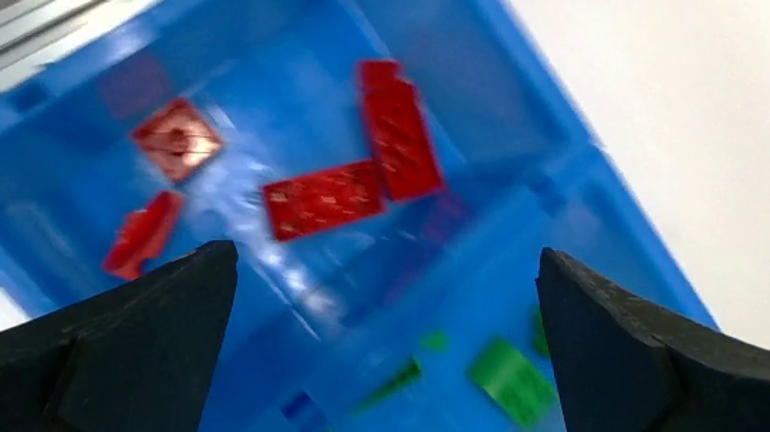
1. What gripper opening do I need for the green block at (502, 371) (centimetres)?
3.3 centimetres
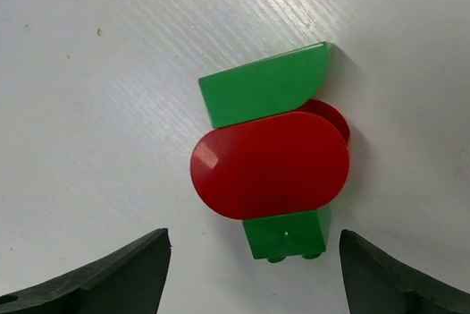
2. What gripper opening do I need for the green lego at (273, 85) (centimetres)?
1.9 centimetres
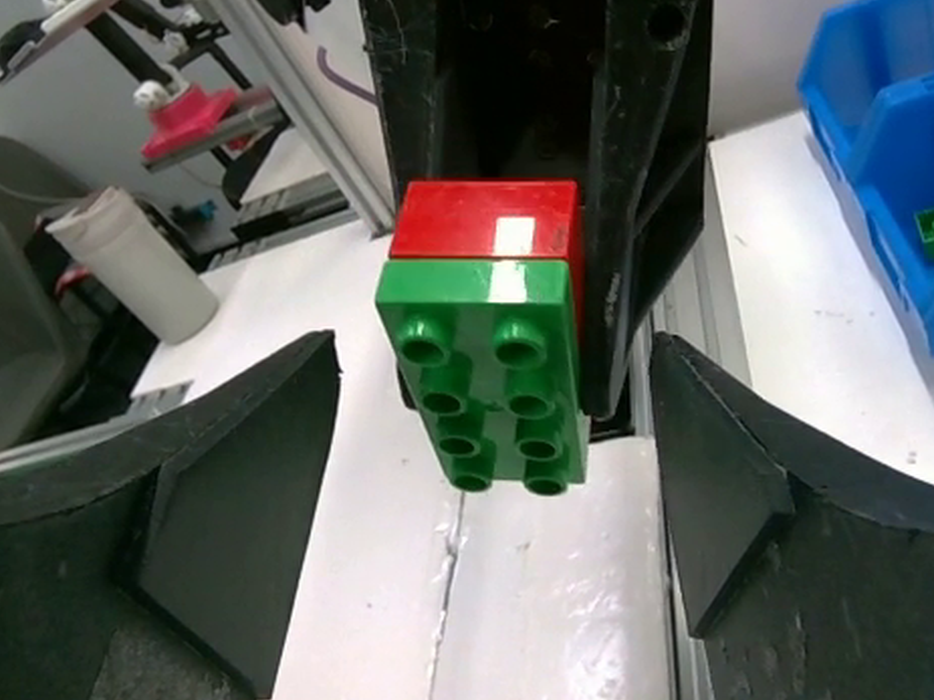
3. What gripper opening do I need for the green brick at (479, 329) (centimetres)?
3.1 centimetres
